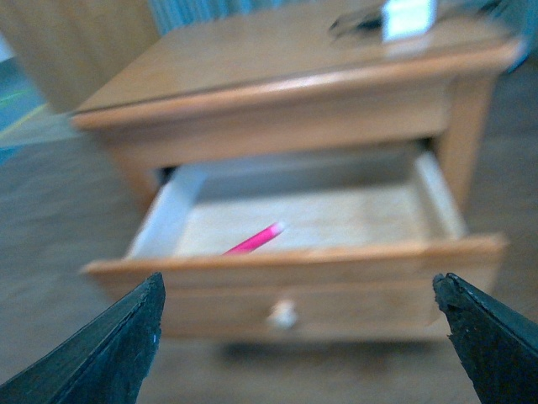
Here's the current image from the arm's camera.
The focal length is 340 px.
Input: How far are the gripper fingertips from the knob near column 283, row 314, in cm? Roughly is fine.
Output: I estimate 24 cm.
